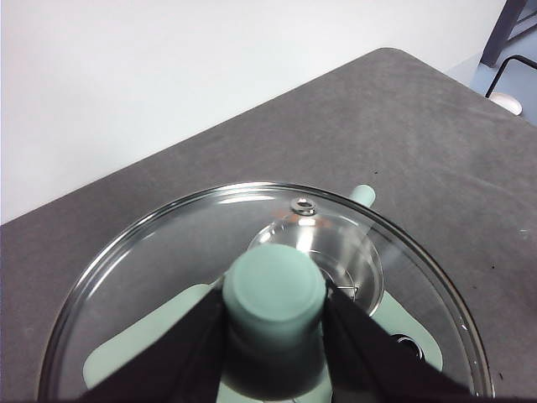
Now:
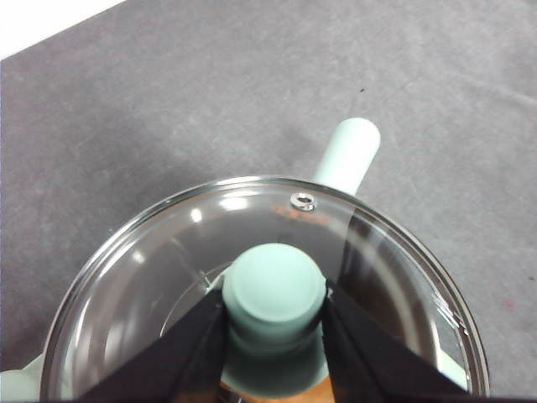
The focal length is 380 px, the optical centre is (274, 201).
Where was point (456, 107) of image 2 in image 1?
[436, 186]
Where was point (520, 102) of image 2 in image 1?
[480, 185]
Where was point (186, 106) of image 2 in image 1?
[270, 176]
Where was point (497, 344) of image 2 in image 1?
hidden
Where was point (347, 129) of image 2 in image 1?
[359, 190]
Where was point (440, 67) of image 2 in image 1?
[427, 161]
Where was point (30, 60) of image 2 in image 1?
[184, 147]
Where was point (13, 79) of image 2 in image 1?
[175, 157]
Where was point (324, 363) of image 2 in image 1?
moved
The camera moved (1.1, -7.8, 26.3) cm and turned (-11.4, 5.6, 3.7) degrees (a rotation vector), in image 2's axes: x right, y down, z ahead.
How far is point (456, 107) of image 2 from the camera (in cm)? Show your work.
Same point in image 1: (436, 186)
Lens distortion: small
Without the rotation = (436, 186) rotated by (11.4, -5.6, -3.7) degrees = (394, 101)
Shift in x = 394 - 456 = -62 px
Pixels from centre = 394 - 274 = 120 px
Depth = (focal length × move right - pixels from centre × move ahead) / shift = (380 × 1.1 - 120 × 26.3) / (-62) = (418 - 3156) / (-62) = -2738 / (-62) = 44.2 cm
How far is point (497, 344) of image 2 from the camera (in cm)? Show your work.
Same point in image 1: hidden, so can't triangulate
Depth ≈ 31.6 cm
